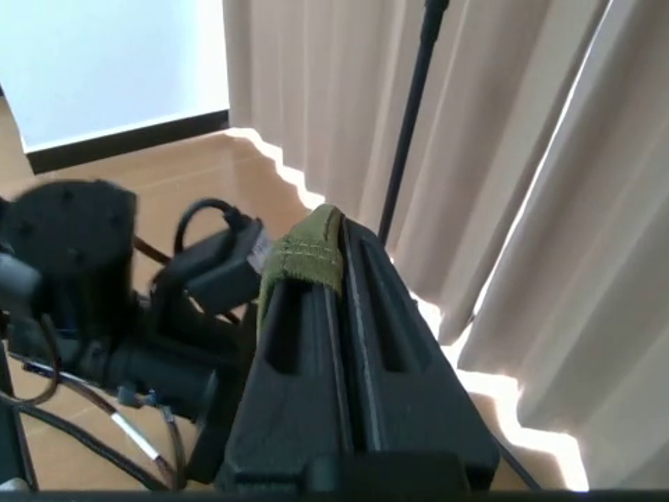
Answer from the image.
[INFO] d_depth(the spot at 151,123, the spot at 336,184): 0.47 m
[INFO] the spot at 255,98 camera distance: 1.53 m
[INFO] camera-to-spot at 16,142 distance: 1.75 m
